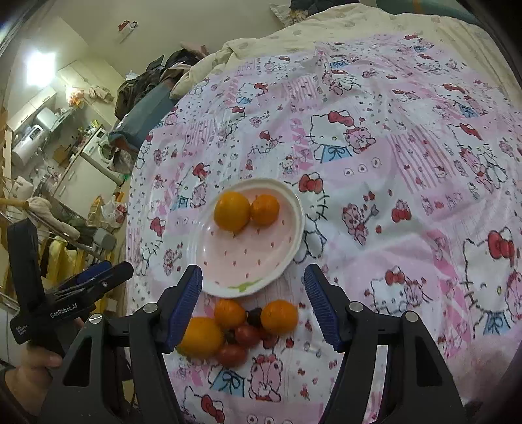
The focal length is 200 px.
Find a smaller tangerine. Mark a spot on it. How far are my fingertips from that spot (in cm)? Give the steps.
Where the fingertips would meet: pixel (254, 273), depth ≈ 12.9 cm
Smaller tangerine: pixel (265, 209), depth ≈ 28.6 cm
Forward = object depth - fingertip depth = 28.6 - 12.9 = 15.7 cm
Right of the fingertips ≈ 1.6 cm
Down from the fingertips ≈ -4.7 cm
Distance = sqrt(forward^2 + right^2 + down^2) = sqrt(15.7^2 + 1.6^2 + (-4.7)^2) = 16.5 cm
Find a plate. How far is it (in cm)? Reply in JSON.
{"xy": [295, 225], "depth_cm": 26.3}
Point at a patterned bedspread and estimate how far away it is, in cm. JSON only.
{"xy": [407, 183], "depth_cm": 20.4}
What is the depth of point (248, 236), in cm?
31.1
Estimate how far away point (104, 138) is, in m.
2.09
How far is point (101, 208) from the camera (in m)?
1.68
